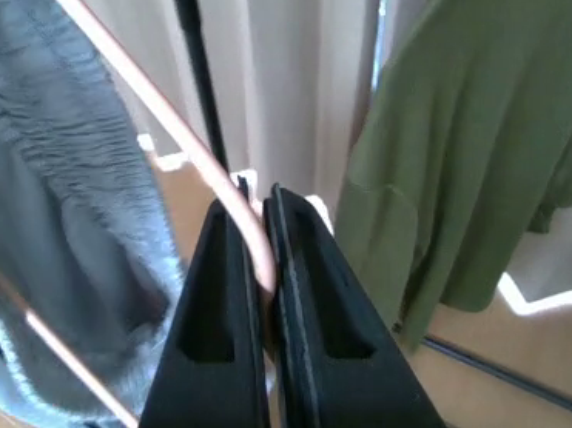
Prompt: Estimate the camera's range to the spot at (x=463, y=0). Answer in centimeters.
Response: 38

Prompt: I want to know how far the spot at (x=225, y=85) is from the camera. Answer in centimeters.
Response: 102

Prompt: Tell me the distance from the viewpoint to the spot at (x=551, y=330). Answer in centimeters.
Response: 107

